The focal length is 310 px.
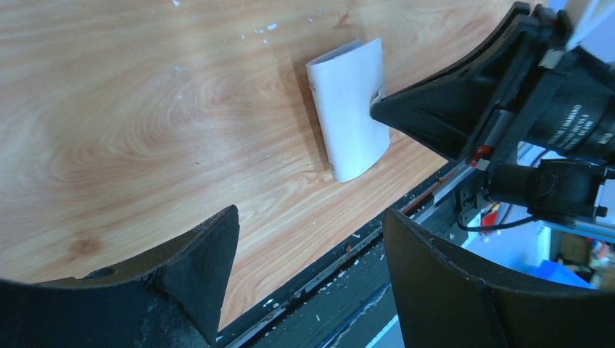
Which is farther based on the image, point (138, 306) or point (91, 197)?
point (91, 197)

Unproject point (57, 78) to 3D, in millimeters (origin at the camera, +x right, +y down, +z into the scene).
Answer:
(-138, -53, 168)

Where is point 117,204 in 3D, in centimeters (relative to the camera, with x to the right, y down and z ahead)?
(-12.3, 1.7, 19.5)

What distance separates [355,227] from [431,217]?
0.493ft

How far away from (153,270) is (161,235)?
155 millimetres

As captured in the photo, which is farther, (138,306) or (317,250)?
(317,250)

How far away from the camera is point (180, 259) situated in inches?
3.34

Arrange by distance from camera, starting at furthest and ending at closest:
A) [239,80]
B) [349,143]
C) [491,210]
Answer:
[491,210] > [349,143] > [239,80]

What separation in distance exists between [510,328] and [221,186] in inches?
8.23

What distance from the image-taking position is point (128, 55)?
185 mm

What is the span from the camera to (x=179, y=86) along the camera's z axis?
20.6 cm

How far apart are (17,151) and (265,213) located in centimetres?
16.0

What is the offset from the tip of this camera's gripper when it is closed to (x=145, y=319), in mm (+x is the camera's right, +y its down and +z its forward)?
(-34, 13, -84)

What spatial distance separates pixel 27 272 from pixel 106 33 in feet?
0.466

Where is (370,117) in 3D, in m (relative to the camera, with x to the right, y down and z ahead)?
(0.049, -0.051, 0.264)

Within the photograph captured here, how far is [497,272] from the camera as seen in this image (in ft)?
0.257

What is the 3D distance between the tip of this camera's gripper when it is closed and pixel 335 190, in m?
0.161

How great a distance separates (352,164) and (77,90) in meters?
0.200

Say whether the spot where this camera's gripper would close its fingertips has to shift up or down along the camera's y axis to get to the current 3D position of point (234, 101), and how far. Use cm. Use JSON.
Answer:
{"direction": "up", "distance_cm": 7.3}

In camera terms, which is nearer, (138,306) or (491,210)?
(138,306)

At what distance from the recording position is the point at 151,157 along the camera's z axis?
203 millimetres

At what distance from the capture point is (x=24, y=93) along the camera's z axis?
0.161m

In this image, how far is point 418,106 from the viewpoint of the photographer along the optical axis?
237 mm

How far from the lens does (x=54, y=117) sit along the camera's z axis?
0.556 feet

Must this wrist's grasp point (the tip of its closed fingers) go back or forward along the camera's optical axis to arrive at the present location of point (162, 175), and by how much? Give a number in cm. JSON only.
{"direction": "forward", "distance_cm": 5.9}

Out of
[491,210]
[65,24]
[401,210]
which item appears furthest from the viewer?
[491,210]

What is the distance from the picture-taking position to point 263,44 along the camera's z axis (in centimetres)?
23.7
